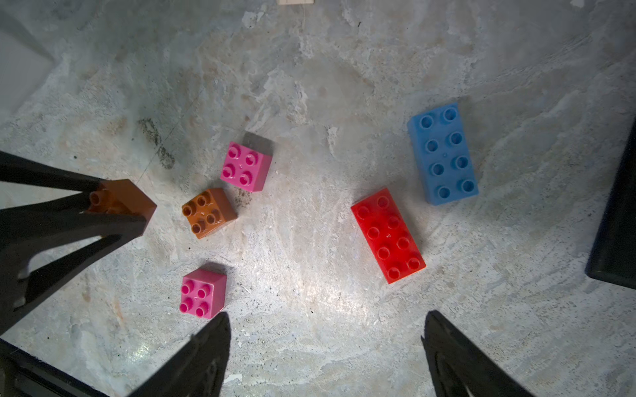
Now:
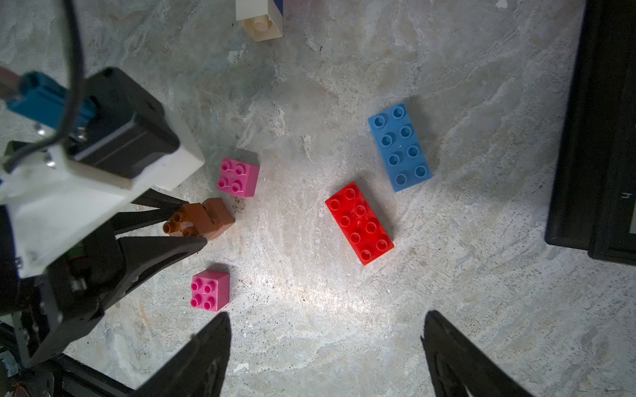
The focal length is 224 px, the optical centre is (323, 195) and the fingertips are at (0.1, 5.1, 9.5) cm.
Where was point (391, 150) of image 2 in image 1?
[436, 157]
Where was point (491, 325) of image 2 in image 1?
[516, 355]
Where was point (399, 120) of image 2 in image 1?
[450, 124]
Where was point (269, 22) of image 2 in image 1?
out of view
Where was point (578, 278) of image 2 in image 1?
[613, 314]
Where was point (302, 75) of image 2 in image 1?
[334, 54]
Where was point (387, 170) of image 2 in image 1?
[426, 179]
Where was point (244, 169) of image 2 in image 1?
[256, 159]
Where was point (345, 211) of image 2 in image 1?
[374, 222]
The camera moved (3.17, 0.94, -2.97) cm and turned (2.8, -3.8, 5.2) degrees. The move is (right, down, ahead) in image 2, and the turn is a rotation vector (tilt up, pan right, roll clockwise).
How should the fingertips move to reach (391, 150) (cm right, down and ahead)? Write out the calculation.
Match in image 1: (436, 157)
Lens distortion: small
Without the rotation = (436, 157) rotated by (-2.8, 3.8, -5.2) degrees = (451, 156)
Parallax in x = 451 − 391 = 60 px
Pixels from centre = 451 − 323 = 128 px
Depth = (focal length × move right − pixels from centre × move ahead) ÷ parallax = (224 × 3.17 − 128 × (-2.97)) ÷ 60 = (710.08 − (-380.16)) ÷ 60 = 1090.24 ÷ 60 = 18.2 cm
Right of the camera ≈ 5.5 cm
Down from the camera ≈ -3.5 cm
Offset = (right, down, depth) − fingertips = (5.5, -3.5, 18.2) − (0.1, 5.1, 9.5) = (5.4, -8.6, 8.7) cm
Between the fingers? no
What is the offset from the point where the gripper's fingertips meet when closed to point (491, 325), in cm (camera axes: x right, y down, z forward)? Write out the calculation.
Match in image 1: (516, 355)
Lens distortion: small
Without the rotation = (516, 355) rotated by (-2.8, 3.8, -5.2) degrees = (568, 363)
Parallax in x = 568 − 491 = 77 px
Pixels from centre = 568 − 323 = 245 px
Depth = (focal length × move right − pixels from centre × move ahead) ÷ parallax = (224 × 3.17 − 245 × (-2.97)) ÷ 77 = (710.08 − (-727.65)) ÷ 77 = 1437.73 ÷ 77 = 18.7 cm
Right of the camera ≈ 14.0 cm
Down from the camera ≈ 10.2 cm
Offset = (right, down, depth) − fingertips = (14.0, 10.2, 18.7) − (0.1, 5.1, 9.5) = (13.9, 5.1, 9.2) cm
Between the fingers? no
